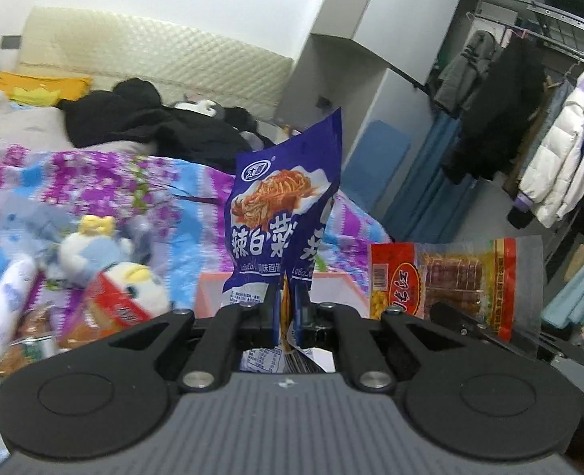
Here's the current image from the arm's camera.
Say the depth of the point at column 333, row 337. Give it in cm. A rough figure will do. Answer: 10 cm
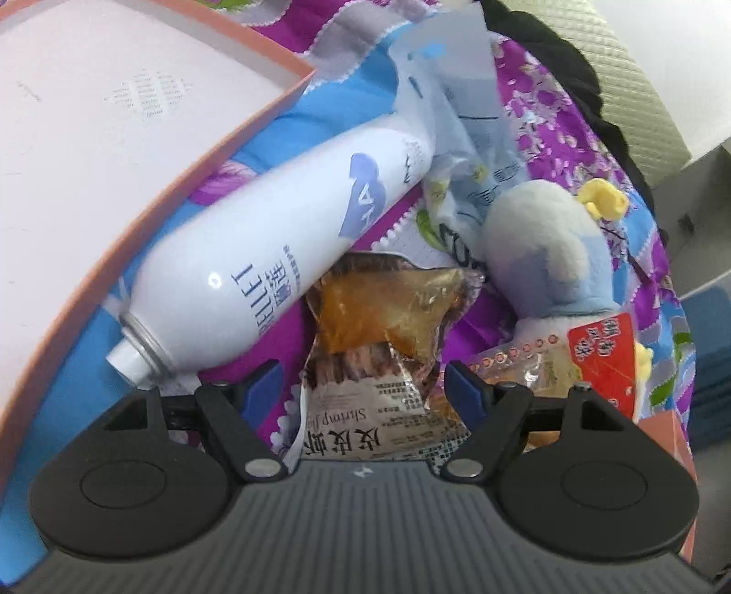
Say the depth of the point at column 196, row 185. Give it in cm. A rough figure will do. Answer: 16 cm
